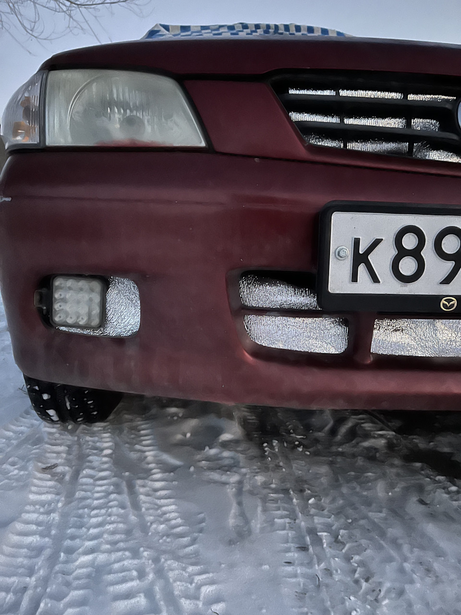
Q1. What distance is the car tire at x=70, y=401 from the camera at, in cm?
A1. around 117.3 cm

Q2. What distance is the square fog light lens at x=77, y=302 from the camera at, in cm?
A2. around 98.0 cm

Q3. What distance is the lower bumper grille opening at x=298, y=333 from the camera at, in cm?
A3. around 96.5 cm

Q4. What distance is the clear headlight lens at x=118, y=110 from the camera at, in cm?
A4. around 96.4 cm

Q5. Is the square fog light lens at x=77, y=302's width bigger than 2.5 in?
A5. yes

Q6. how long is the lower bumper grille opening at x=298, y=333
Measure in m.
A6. around 0.157 m

